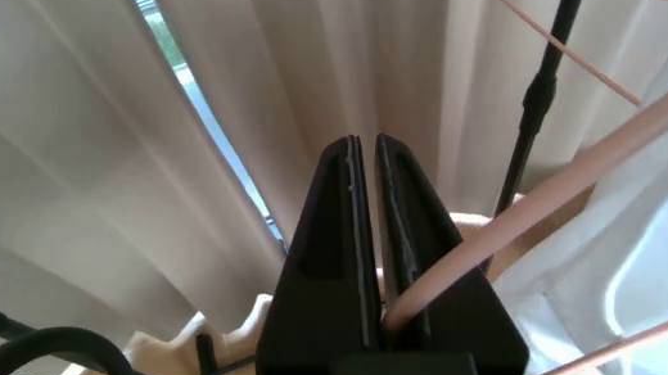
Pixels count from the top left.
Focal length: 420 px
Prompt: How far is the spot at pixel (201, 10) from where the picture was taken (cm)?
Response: 49

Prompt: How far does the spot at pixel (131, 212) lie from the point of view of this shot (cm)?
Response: 72

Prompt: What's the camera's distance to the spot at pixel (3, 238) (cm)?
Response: 65

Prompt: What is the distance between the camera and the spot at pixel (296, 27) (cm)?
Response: 57

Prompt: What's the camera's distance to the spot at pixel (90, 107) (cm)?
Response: 56

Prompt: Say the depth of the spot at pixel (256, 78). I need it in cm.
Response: 60

